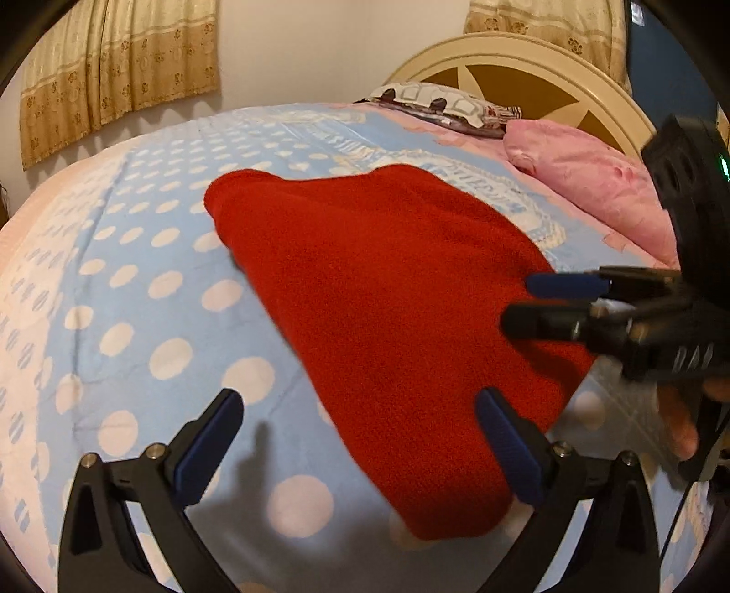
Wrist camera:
Camera-to-spot at (x=191, y=233) range, in metres?

0.225m.

Report the point-to-point distance between the spot at (x=301, y=256) and the spot at (x=183, y=332). Report lengths in metres.

0.090m.

How far is the spot at (x=385, y=128) from me, looking through this camera, in metres?

0.600m.

